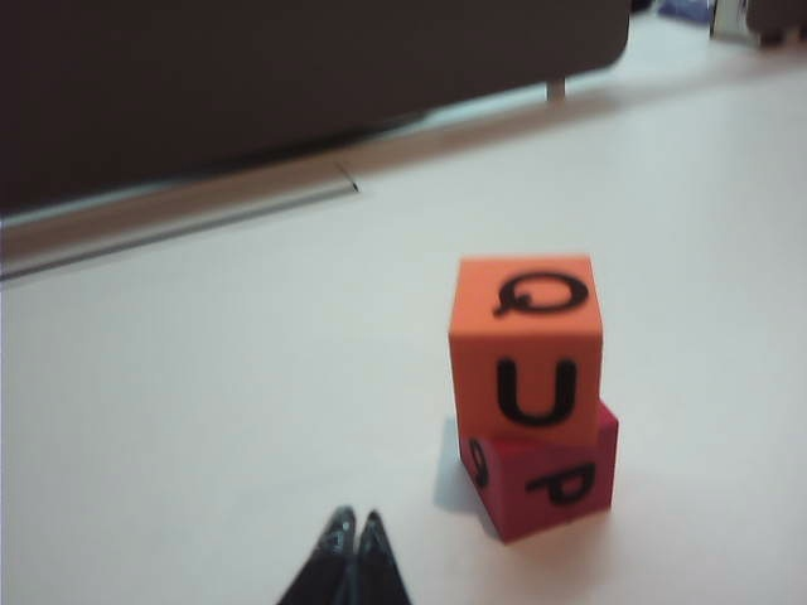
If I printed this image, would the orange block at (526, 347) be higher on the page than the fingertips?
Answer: Yes.
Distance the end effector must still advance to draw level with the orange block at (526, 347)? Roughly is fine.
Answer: 10 cm ahead.
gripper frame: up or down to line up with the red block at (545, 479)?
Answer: Move down.
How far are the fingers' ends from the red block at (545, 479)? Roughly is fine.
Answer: About 15 cm straight-line.
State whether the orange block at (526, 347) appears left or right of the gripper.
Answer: Right.
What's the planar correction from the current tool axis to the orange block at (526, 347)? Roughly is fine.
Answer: Move 5 cm right and 3 cm down.
